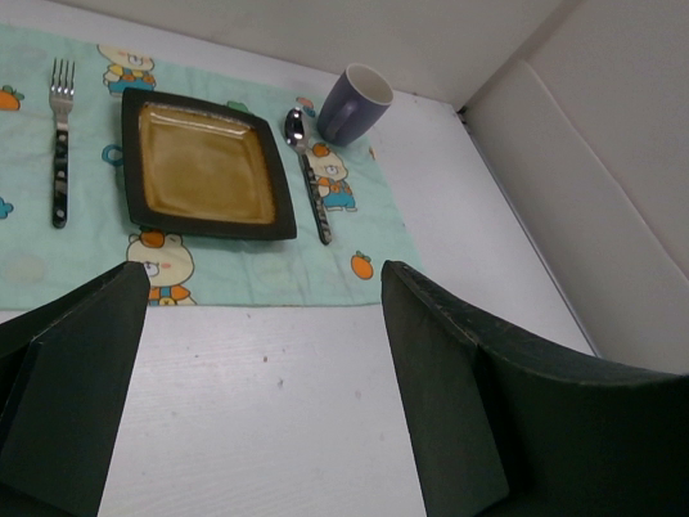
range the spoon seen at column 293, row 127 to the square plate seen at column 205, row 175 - 17.1 cm
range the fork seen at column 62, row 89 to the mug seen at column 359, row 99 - 36.7 cm
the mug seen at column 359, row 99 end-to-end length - 12.0 cm
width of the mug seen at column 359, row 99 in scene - 7.3 cm
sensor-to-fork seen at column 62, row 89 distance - 56.2 cm
